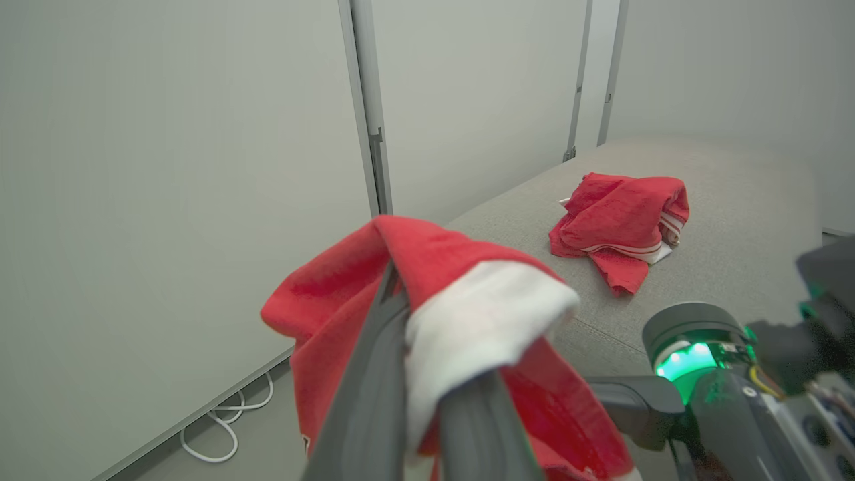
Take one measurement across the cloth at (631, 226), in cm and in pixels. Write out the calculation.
Physical span ≈ 16.2 cm
Opposite edges: (576, 189), (670, 253)
Span in the image = √((670 - 576)² + (253 - 189)²) = 114 px
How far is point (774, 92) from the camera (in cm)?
92.5
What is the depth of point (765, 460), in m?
0.084
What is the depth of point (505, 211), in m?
0.644
